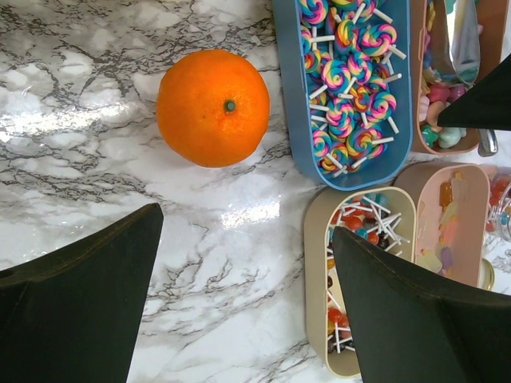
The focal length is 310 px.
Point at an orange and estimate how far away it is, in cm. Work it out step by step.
Location: (213, 97)
Edges: (212, 49), (212, 167)
Apparent size = 167 - 49 = 118 px
True size ≈ 7.2 cm
Depth = focal length * true size / apparent size = 310 * 7.2 / 118 = 18.9 cm
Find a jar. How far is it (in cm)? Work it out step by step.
Location: (497, 230)
Edges: (498, 168), (498, 236)
Apparent size = 236 - 168 = 68 px
True size ≈ 8.1 cm
Depth = focal length * true size / apparent size = 310 * 8.1 / 68 = 36.9 cm
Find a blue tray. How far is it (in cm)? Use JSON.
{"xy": [377, 171], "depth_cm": 28.3}
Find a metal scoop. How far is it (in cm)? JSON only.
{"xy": [455, 33], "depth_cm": 27.3}
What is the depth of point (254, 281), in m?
0.294
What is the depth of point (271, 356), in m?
0.320
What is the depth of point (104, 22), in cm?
20.9
